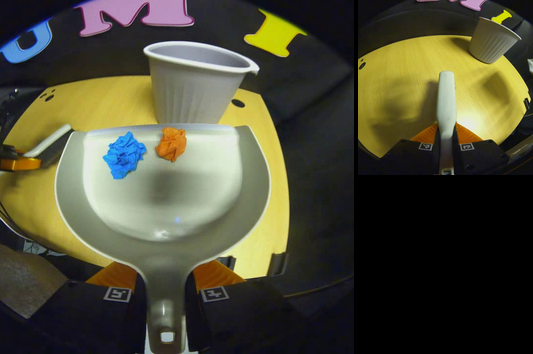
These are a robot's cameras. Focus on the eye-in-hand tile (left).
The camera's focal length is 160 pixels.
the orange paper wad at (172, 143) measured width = 1 inch
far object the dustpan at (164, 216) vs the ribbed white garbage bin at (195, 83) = the ribbed white garbage bin
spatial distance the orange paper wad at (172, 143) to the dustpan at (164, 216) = 3 inches
